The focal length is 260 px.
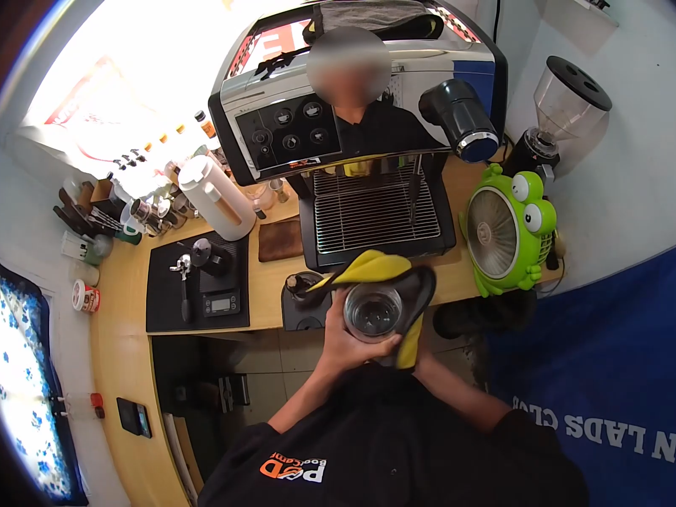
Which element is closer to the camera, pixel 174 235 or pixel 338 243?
pixel 338 243

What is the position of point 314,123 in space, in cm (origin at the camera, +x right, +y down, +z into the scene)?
(-2.4, -12.2, 22.2)

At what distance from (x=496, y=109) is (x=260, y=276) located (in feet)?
2.068

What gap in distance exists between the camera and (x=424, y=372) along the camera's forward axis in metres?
0.338

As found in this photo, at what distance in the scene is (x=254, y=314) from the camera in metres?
0.635

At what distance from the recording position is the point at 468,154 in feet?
0.598

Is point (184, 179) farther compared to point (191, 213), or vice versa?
point (191, 213)

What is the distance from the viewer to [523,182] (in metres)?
0.341

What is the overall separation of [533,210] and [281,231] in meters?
0.588

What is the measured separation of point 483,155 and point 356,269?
0.173 m

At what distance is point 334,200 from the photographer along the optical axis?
55.4 centimetres

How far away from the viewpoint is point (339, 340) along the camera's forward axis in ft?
1.130

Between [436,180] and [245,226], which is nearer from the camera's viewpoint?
[436,180]

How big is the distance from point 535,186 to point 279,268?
60.2cm

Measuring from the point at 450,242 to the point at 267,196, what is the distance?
489mm

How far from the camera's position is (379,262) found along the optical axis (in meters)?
0.283

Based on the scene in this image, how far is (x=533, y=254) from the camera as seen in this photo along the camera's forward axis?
14.08 inches

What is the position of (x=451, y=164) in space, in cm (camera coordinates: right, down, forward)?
(33.1, -26.9, 69.0)

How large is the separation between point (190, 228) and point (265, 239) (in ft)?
0.986

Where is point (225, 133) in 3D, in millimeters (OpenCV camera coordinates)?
(-115, -120, 224)

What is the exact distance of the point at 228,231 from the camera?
697 millimetres
